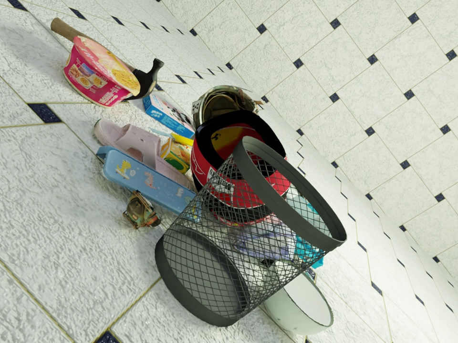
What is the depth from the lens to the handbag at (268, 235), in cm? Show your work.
Opposite edges: (235, 239), (296, 239)
True size across the view ≈ 13.5 cm
Apparent size = 296 − 235 = 61 px
Focal length ≈ 440 px
Depth = focal length × true size ÷ apparent size = 440 × 13.5 ÷ 61 = 97.4 cm
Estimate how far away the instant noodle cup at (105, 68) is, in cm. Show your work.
Opposite edges: (73, 38), (138, 93)
True size across the view ≈ 19.5 cm
Apparent size = √((138 − 73)² + (93 − 38)²) = 85 px
Depth = focal length × true size ÷ apparent size = 440 × 19.5 ÷ 85 = 100.9 cm
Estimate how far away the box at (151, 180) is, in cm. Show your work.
Opposite edges: (96, 153), (188, 203)
True size across the view ≈ 19.3 cm
Apparent size = √((188 − 96)² + (203 − 153)²) = 105 px
Depth = focal length × true size ÷ apparent size = 440 × 19.3 ÷ 105 = 80.9 cm
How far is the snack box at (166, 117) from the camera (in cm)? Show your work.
Opposite edges: (146, 96), (192, 136)
True size across the view ≈ 17.0 cm
Apparent size = √((192 − 146)² + (136 − 96)²) = 61 px
Depth = focal length × true size ÷ apparent size = 440 × 17.0 ÷ 61 = 122.6 cm
